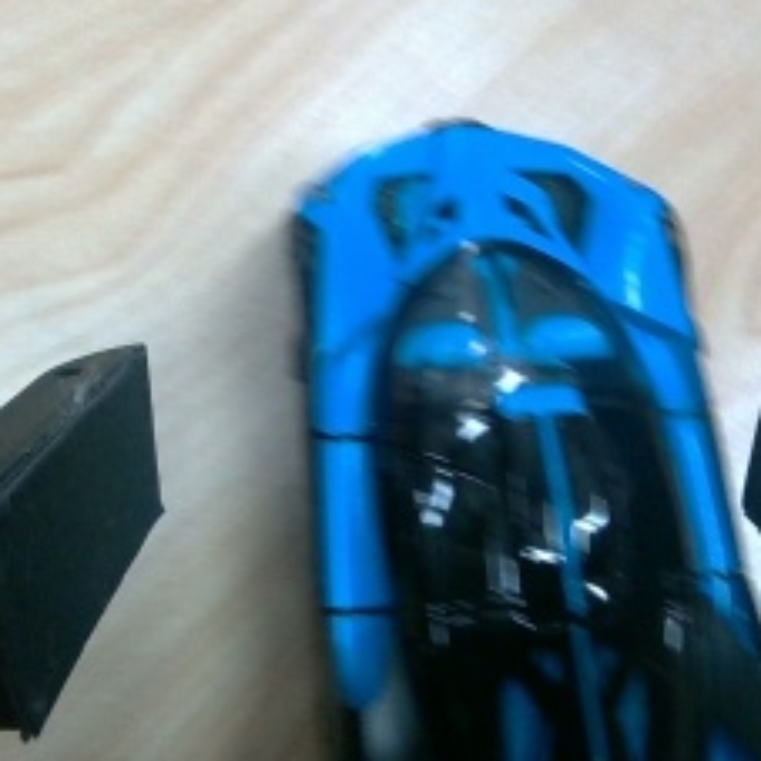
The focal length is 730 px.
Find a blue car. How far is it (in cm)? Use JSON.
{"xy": [544, 638], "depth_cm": 9.4}
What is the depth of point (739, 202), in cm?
15.7
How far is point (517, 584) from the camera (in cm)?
9.6
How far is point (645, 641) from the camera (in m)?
0.095
